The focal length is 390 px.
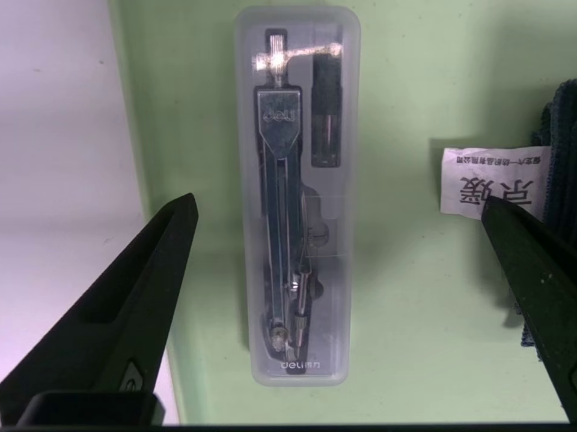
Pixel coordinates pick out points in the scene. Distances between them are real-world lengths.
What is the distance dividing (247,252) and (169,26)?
78 millimetres

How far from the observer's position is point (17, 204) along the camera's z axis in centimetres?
14.5

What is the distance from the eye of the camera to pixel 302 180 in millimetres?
131

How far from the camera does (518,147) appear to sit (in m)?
0.127

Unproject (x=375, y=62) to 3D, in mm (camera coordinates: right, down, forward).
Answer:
(28, -49, 121)

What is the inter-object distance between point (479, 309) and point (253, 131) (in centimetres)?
10.8

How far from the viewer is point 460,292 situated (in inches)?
5.66

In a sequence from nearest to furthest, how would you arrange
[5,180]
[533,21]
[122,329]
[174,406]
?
1. [122,329]
2. [533,21]
3. [5,180]
4. [174,406]

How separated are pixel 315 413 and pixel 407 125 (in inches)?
4.87

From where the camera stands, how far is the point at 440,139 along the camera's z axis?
128 millimetres

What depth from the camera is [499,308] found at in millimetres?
145

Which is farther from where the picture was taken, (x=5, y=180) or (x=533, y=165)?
(x=5, y=180)

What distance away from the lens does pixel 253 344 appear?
0.489 ft

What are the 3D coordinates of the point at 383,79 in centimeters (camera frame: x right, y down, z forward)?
(3.1, -4.4, 12.3)

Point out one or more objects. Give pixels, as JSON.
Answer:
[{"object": "clear plastic compass case", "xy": [297, 198]}]

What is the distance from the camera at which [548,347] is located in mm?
87

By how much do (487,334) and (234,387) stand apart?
0.344 ft

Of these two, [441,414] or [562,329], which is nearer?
[562,329]
